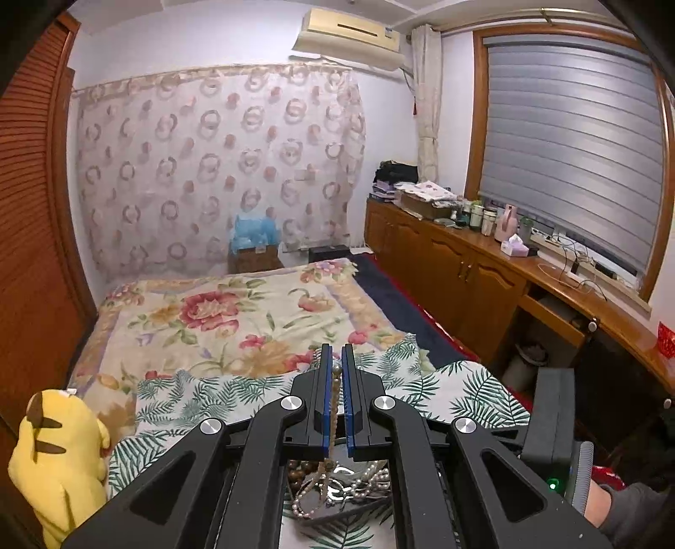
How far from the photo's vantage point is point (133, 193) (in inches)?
52.88

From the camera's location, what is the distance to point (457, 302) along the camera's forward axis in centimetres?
148.8

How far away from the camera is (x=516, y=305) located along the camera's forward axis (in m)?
1.10

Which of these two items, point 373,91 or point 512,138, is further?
point 373,91

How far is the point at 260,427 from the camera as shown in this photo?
0.07 meters

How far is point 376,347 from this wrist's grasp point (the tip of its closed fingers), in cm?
80.3

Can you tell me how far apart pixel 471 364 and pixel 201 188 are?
6.223ft

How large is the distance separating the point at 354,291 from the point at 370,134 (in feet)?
4.83

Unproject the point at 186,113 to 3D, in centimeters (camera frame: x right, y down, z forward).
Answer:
(-104.6, -120.2, 127.0)

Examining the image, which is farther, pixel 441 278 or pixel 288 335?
pixel 441 278

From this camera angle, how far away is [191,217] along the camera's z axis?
165.0cm

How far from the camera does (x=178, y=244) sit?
5.526 feet

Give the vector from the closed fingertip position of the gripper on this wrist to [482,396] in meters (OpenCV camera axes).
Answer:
(0.264, 0.162, 0.257)

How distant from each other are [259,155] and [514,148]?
71.92 inches

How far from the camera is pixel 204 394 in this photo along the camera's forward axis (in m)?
0.58

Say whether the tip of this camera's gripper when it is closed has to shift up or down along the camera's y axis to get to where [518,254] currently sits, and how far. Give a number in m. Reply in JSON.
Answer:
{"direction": "up", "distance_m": 0.214}

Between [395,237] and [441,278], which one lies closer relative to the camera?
[441,278]

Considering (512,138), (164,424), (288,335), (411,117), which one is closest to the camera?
(164,424)

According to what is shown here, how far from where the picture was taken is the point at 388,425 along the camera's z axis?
7.1cm

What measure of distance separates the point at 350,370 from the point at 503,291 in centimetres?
137.8

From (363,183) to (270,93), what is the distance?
43.11 inches

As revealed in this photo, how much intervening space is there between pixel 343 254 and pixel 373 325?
4.130 feet

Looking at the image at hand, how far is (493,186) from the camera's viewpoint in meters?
1.54

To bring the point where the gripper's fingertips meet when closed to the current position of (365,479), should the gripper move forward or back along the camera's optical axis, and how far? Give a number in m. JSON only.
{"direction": "forward", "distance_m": 0.116}

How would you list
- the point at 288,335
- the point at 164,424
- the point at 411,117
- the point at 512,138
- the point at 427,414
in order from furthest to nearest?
the point at 411,117 > the point at 512,138 > the point at 288,335 > the point at 164,424 > the point at 427,414

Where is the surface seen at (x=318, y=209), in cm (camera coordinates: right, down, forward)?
(-15.3, -62.9, 203.6)

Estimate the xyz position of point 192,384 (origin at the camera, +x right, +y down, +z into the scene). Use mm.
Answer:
(-400, 267, 600)
